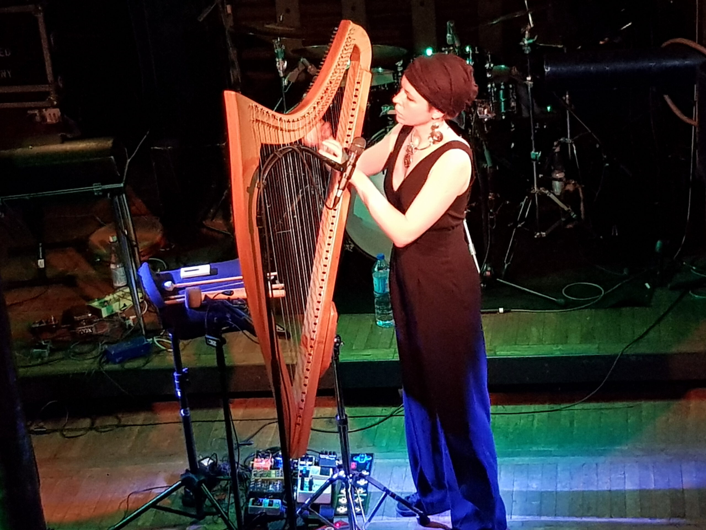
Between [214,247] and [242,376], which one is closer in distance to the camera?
[242,376]

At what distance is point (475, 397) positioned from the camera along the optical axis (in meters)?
3.26

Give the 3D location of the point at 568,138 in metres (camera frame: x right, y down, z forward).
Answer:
(1.31, -0.77, 5.67)

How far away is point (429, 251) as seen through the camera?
3109 millimetres

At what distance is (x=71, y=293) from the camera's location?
5875mm

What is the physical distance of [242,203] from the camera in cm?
213

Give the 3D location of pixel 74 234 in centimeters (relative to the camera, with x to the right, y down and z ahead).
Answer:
(-196, -21, 655)

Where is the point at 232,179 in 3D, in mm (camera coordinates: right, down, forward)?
(-274, -194, 2121)

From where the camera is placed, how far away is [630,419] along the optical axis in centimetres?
434

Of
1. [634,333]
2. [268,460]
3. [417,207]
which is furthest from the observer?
[634,333]

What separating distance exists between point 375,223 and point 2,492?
2957 mm

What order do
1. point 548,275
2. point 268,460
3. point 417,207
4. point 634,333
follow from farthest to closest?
1. point 548,275
2. point 634,333
3. point 268,460
4. point 417,207

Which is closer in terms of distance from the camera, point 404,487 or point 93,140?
point 404,487

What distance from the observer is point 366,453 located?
163 inches

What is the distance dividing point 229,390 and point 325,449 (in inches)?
30.3

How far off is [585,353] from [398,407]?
37.6 inches

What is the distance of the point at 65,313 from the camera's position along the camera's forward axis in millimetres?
5391

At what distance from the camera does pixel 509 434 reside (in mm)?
4320

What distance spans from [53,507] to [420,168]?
2335 mm

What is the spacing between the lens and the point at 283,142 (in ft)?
8.00

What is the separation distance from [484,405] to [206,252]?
314 centimetres

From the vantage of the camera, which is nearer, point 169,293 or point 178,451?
point 169,293

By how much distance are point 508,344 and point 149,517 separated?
1.92 meters
